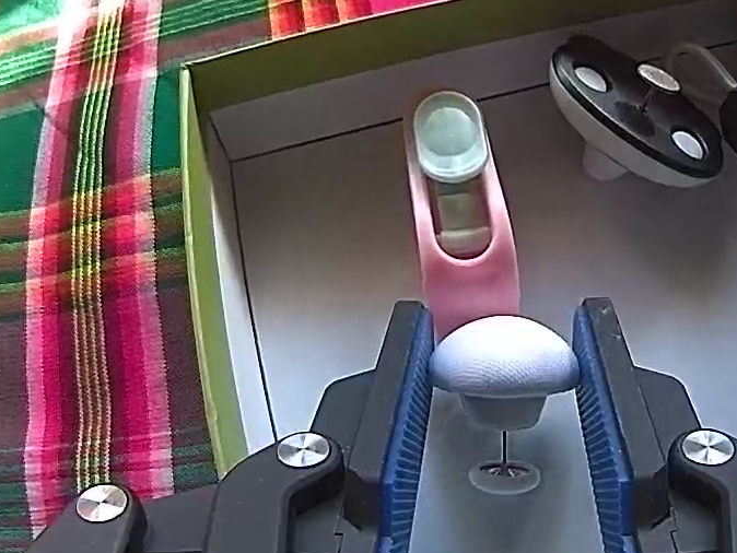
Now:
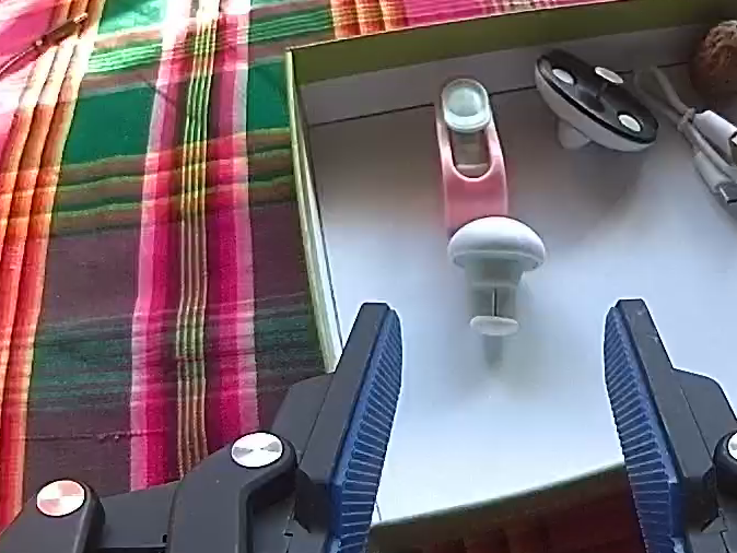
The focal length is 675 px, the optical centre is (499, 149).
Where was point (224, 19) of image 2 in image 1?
[132, 6]
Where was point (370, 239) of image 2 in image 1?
[321, 331]
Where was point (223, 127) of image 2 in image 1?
[123, 166]
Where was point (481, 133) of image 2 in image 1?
[475, 181]
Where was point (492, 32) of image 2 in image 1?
[484, 15]
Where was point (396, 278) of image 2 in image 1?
hidden
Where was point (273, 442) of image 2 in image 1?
on the gripper
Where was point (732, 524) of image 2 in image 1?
on the gripper
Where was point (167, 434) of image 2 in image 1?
out of view
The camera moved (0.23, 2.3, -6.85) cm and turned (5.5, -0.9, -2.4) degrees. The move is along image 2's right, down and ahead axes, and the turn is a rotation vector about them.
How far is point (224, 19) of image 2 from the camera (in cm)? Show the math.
In image 1: (132, 6)
Lens distortion: too large to triangulate
Estimated depth ≈ 26.7 cm
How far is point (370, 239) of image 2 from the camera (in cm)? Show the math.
In image 1: (321, 331)
Lens distortion: too large to triangulate
Estimated depth ≈ 19.5 cm
